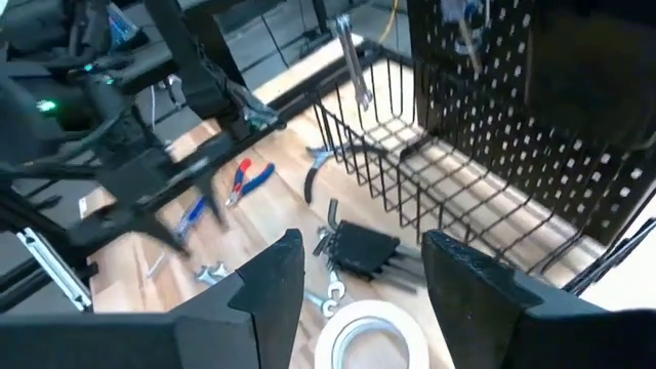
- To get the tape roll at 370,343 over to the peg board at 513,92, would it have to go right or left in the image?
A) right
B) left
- A) right
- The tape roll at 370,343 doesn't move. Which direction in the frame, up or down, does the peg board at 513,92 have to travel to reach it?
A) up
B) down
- B) down
